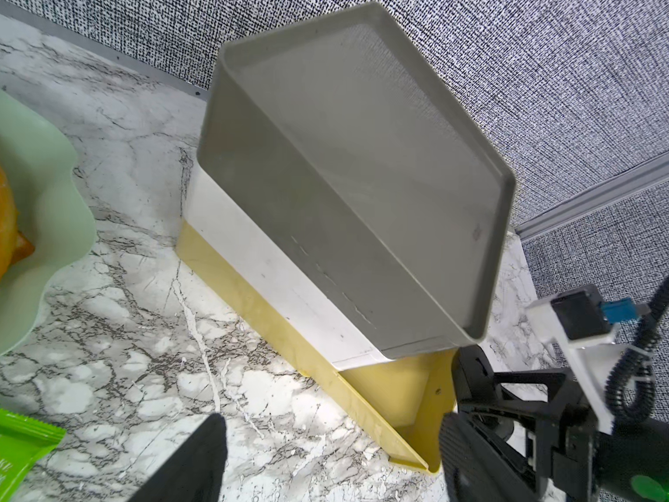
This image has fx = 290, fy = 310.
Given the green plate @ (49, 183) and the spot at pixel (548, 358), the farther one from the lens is the spot at pixel (548, 358).
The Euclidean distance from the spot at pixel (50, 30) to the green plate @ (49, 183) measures 0.213 meters.
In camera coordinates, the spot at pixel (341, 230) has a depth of 0.155 meters.
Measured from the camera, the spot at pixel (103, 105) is 0.303 meters away.
